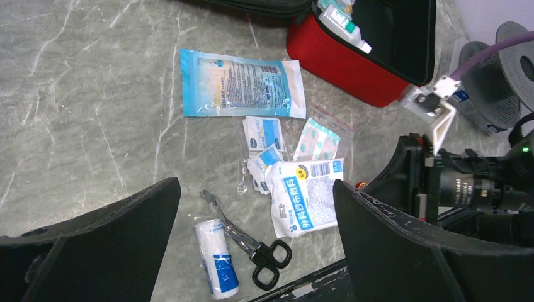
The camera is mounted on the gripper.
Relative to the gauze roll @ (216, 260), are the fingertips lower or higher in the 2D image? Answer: higher
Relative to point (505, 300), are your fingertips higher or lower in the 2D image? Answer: higher
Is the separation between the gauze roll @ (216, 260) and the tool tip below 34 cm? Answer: yep
